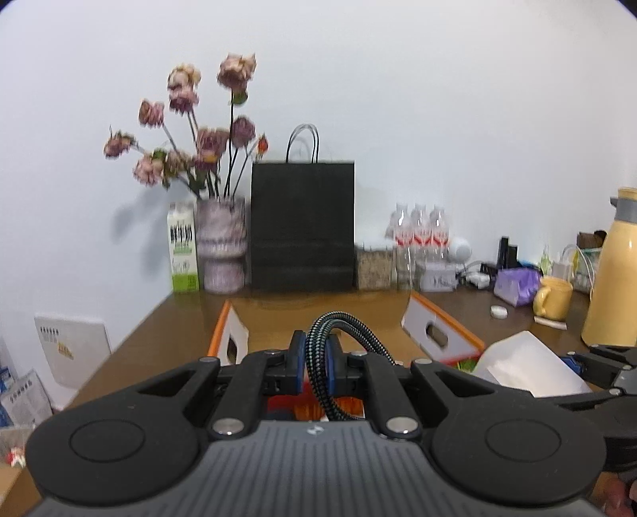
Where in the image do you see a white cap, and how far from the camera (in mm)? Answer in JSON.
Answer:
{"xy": [499, 311], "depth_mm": 576}

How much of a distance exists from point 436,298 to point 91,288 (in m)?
1.10

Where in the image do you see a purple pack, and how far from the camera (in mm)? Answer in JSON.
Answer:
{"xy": [518, 284], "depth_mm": 615}

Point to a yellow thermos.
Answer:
(613, 278)

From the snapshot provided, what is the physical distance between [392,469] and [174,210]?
0.79 metres

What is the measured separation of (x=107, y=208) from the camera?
76.8cm

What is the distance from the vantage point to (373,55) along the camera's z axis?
0.72 meters

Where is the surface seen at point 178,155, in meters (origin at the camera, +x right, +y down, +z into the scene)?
(-0.347, -0.276, 0.650)

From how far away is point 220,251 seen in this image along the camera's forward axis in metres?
0.71

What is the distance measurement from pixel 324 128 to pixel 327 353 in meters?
0.77

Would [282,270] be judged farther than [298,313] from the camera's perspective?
Yes

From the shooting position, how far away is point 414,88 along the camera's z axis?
75.1 cm

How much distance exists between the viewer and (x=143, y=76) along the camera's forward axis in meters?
0.68

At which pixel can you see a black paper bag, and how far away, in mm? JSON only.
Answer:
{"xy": [303, 227], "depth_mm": 722}

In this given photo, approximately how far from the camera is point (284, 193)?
0.70 meters

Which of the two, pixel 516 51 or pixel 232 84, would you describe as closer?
pixel 232 84

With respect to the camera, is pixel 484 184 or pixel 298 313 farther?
pixel 484 184

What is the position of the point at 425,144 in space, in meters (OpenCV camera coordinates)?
(0.324, -0.361, 0.796)

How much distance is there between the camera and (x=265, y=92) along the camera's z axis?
73.1cm

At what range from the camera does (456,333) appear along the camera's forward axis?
37.3 cm

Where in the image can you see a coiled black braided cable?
[320,335]

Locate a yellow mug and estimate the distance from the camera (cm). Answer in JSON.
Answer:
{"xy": [553, 298], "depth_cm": 51.5}

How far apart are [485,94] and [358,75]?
0.45 metres
